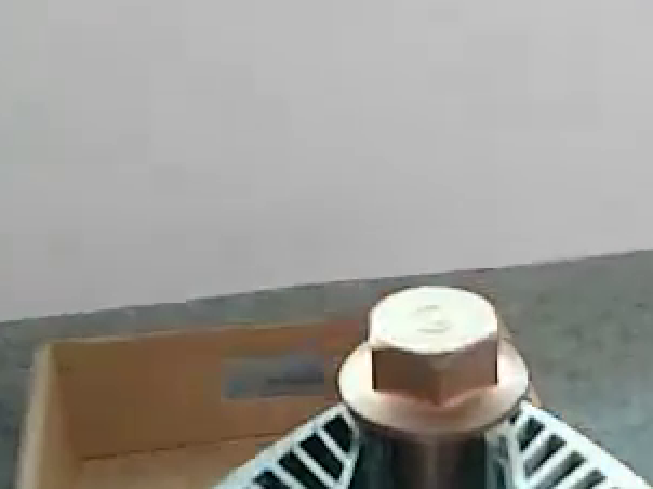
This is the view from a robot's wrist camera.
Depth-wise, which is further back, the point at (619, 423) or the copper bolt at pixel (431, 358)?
The point at (619, 423)

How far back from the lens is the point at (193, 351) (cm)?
Approx. 39.7 centimeters

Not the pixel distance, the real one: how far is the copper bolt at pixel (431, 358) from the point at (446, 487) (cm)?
Approx. 1.7 centimeters

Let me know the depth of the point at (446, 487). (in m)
Approx. 0.116 meters

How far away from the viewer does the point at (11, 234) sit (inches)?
Approx. 18.5 inches

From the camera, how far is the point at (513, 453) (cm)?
Approx. 10.6 centimeters

